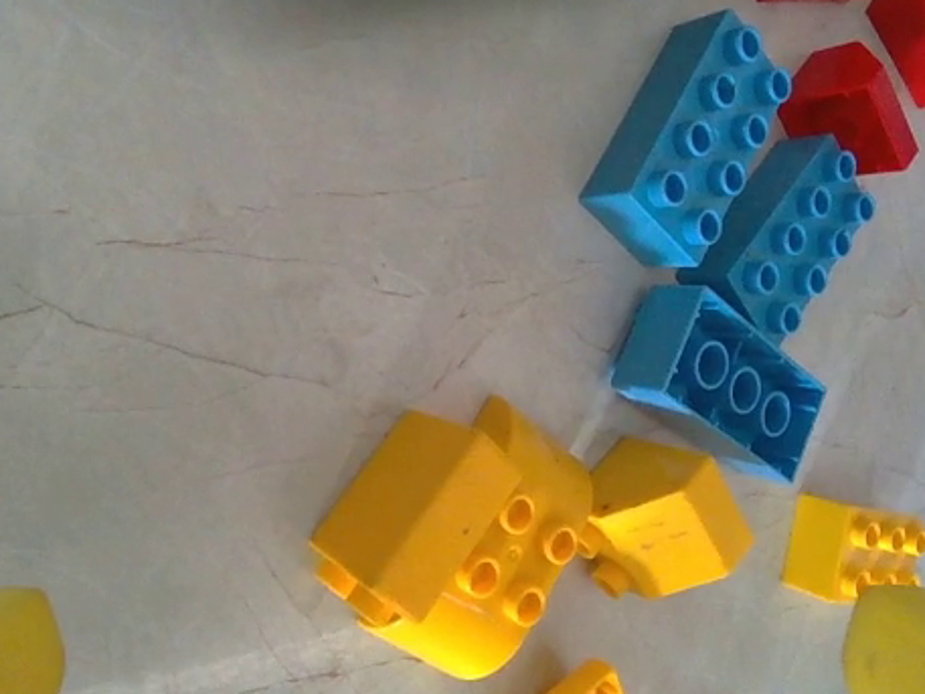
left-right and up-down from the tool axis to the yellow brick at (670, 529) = Right 5.6 centimeters; down 6.1 centimeters
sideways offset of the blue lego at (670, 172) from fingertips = Right 5.5 centimeters
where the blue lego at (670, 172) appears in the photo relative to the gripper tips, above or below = Above
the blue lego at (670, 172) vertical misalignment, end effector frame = Up 2.1 centimeters
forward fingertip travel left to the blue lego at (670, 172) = 12.5 centimeters
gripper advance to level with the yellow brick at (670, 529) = 9.0 centimeters
